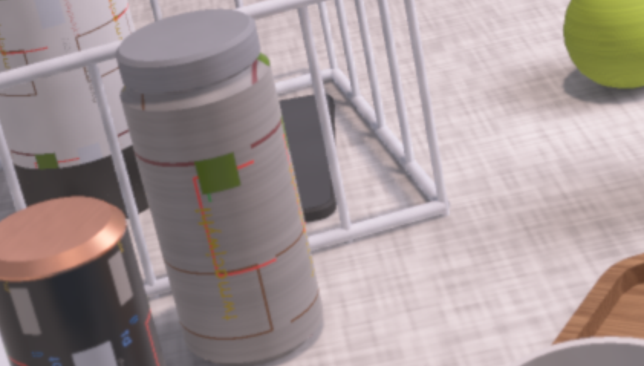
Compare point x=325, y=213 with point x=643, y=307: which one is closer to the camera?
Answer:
point x=643, y=307
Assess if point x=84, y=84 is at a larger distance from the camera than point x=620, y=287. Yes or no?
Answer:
yes
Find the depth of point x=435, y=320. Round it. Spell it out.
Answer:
sixty-five centimetres
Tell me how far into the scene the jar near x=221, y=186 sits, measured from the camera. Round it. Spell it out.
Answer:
sixty centimetres
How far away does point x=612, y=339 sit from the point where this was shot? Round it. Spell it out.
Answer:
forty-five centimetres
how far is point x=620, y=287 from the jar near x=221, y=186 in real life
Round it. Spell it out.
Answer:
eighteen centimetres
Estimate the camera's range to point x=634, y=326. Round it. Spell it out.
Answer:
sixty-one centimetres
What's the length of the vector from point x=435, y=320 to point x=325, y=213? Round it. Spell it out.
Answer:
twelve centimetres
